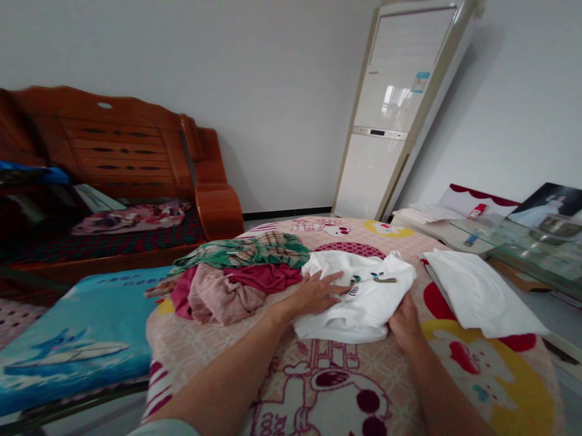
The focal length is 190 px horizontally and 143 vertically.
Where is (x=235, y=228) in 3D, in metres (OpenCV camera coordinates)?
(-0.225, 0.060, 0.917)

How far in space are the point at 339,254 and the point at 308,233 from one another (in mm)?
195

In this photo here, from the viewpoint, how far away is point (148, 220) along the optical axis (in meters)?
1.063

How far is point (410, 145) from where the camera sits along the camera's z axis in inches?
42.45

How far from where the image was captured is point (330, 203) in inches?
70.67

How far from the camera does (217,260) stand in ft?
1.558

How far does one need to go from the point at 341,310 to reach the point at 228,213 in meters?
0.696

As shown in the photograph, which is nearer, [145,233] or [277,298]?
[277,298]

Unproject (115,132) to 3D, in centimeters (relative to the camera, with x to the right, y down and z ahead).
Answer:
(-76.2, -51.3, 113.8)

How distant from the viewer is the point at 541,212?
70.5 centimetres

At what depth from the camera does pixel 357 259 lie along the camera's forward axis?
52.5 centimetres

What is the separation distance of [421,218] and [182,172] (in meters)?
1.378

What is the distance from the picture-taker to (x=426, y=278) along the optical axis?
467 millimetres

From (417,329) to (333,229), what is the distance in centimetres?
50.3

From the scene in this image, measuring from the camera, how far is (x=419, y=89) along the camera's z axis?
92.6 centimetres

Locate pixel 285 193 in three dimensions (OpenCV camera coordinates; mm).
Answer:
(-26, -271, 1692)

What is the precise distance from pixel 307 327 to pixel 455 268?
0.430 meters

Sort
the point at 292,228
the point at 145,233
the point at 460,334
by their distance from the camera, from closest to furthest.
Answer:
the point at 460,334
the point at 292,228
the point at 145,233

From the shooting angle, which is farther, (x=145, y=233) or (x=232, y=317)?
(x=145, y=233)

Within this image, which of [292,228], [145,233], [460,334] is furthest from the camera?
[145,233]

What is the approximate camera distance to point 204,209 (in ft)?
2.868

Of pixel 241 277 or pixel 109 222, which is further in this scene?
pixel 109 222

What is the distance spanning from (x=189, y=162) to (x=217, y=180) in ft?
0.547
